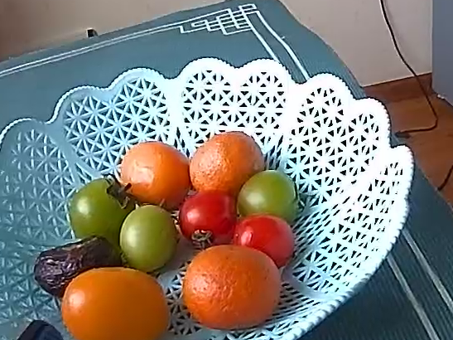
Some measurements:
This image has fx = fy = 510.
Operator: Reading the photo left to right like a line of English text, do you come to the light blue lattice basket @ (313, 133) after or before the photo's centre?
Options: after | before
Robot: after
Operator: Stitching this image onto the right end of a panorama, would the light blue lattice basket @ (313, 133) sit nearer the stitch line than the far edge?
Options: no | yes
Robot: no
